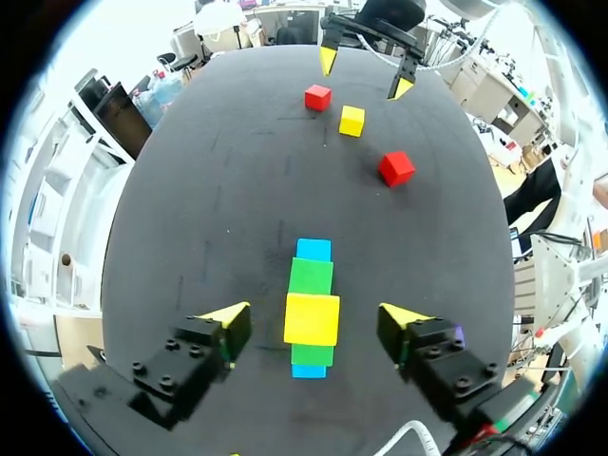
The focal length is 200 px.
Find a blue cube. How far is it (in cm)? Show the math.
Position in the image: (311, 249)
Opposite edges: (297, 248), (331, 250)
Size in the image = √((331 − 297)² + (250 − 248)²) = 34 px
True size ≈ 3.1 cm
Depth = focal length × true size ÷ size in the image = 200 × 3.1 ÷ 34 = 18.2 cm
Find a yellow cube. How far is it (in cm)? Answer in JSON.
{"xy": [311, 313], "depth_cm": 11.0}
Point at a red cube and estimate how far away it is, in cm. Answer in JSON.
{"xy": [395, 168], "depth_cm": 21.0}
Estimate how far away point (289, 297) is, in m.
0.11
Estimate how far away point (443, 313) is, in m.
0.19
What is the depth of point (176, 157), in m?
0.24
